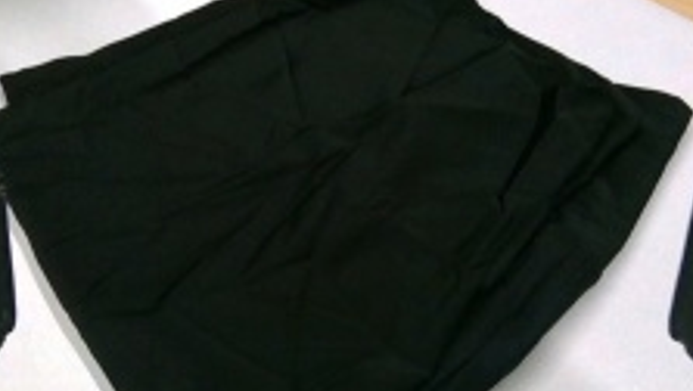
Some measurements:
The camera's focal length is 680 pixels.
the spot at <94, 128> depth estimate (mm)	303
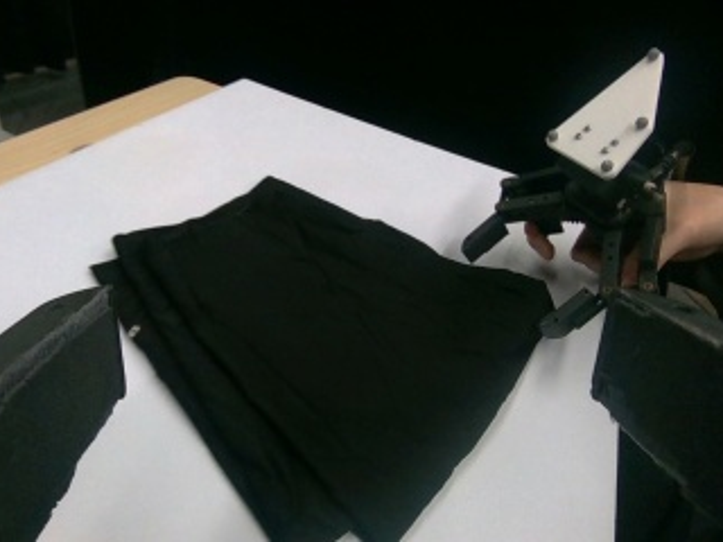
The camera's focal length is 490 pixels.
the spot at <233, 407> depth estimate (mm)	265
